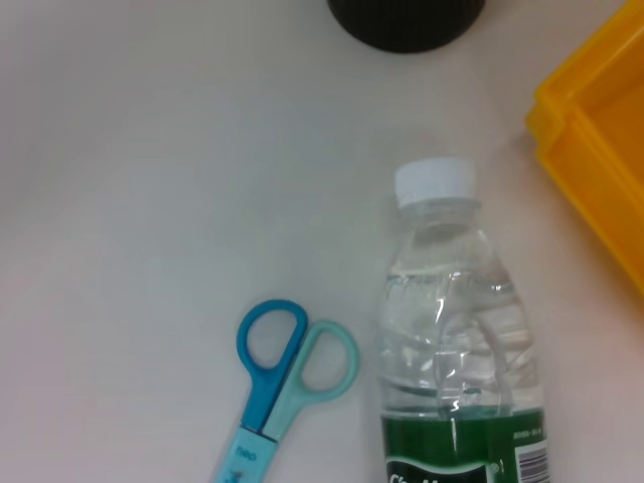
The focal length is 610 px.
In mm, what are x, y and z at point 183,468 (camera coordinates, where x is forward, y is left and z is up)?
(254, 60, -93)

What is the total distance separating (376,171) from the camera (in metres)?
0.276

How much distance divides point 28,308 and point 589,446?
24.4cm

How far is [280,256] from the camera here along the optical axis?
0.269m

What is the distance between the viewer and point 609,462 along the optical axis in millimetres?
252

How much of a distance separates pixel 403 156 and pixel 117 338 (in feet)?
0.489

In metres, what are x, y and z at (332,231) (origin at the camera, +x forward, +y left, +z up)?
(0.271, -0.002, 0.005)

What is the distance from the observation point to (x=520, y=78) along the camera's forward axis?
28.3 centimetres

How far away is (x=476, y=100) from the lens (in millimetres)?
281

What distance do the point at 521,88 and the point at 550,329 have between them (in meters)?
0.110

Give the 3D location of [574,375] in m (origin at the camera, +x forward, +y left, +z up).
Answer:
(0.258, -0.103, -0.056)

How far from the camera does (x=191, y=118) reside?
0.282 metres

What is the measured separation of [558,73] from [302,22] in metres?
0.127

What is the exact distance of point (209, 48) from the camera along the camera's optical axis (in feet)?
0.945

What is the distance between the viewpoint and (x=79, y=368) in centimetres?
26.1

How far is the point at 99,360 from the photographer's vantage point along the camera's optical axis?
0.262 metres

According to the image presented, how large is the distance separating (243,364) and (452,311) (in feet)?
0.306

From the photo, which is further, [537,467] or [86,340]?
[86,340]

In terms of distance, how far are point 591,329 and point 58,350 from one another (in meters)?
0.227

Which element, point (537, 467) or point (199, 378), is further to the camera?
point (199, 378)

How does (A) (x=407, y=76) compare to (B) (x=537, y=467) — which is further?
(A) (x=407, y=76)
